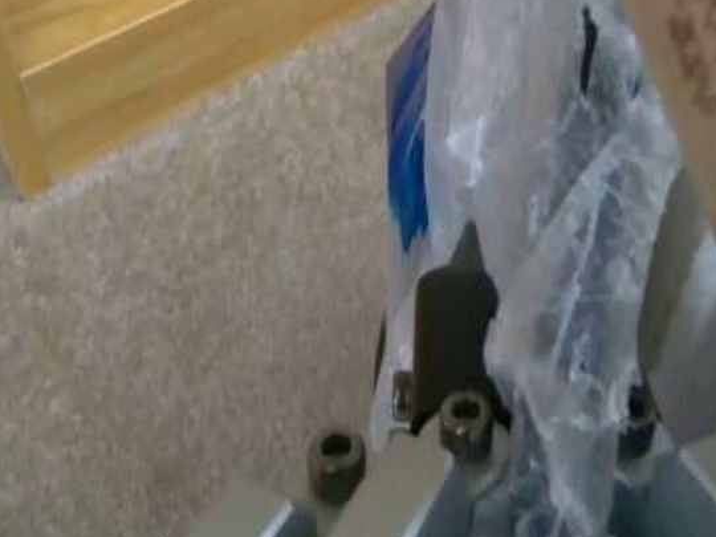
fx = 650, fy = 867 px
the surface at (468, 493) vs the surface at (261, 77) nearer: surface at (468, 493)
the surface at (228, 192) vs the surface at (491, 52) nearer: surface at (491, 52)
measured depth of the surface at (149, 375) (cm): 41.8
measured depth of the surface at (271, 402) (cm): 42.8
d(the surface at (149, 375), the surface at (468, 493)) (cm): 35.7
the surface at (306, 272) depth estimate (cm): 46.5
